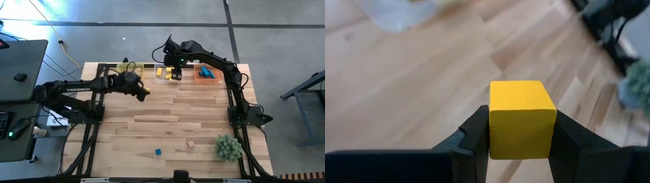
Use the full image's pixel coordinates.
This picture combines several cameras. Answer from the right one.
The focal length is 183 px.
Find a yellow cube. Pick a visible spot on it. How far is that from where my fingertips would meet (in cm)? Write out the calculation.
Where the fingertips would meet: at (517, 115), depth ≈ 11.0 cm
Yellow cube: at (522, 102), depth ≈ 8.8 cm
Ahead = object depth − fingertip depth = 8.8 − 11.0 = -2.2 cm
Right of the fingertips ≈ 0.0 cm
Down from the fingertips ≈ -1.0 cm
Total distance = √(ahead² + right² + down²) = √((-2.2)² + 0.0² + (-1.0)²) = 2.4 cm
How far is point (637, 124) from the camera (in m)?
0.536
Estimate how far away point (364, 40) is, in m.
0.237
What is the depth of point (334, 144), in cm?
19.3
